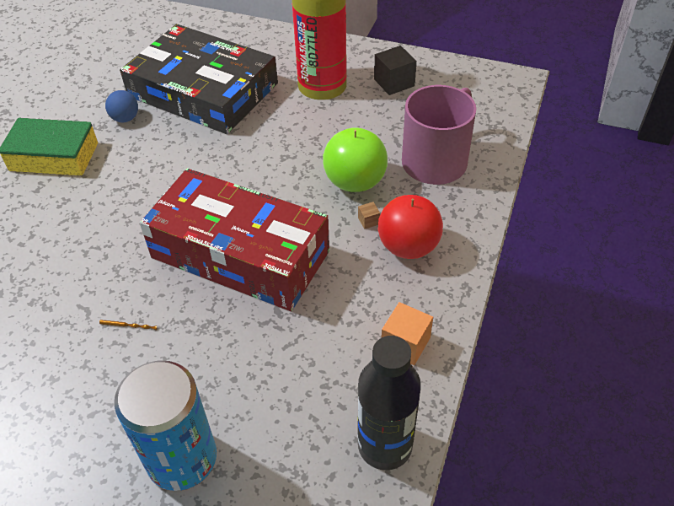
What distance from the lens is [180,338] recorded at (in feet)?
2.511

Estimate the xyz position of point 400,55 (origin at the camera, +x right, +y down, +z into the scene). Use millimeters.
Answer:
(88, -274, 1010)

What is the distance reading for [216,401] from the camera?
71.7 cm

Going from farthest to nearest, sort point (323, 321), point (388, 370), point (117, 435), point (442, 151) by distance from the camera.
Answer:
1. point (442, 151)
2. point (323, 321)
3. point (117, 435)
4. point (388, 370)

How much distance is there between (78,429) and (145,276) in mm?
190

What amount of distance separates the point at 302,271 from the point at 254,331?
81 mm

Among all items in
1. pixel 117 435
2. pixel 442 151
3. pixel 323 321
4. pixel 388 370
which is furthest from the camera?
pixel 442 151

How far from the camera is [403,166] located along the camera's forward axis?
92.5cm

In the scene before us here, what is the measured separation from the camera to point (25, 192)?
910mm

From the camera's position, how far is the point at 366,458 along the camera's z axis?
66.7 centimetres

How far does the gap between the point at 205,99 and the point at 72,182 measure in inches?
7.82

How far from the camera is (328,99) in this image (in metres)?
1.017

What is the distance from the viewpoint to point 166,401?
0.581 meters

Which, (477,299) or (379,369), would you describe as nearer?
(379,369)

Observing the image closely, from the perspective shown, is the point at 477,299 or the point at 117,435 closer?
the point at 117,435

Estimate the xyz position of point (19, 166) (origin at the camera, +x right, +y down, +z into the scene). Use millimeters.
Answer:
(-402, -110, 924)

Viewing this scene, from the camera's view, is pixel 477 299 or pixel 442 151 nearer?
pixel 477 299

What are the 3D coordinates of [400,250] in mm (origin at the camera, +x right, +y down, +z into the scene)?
(69, -3, 795)

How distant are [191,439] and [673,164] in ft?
6.187

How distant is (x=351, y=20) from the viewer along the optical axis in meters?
2.301

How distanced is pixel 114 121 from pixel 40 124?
97mm

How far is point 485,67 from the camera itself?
1059mm

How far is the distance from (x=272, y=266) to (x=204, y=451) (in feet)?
0.659
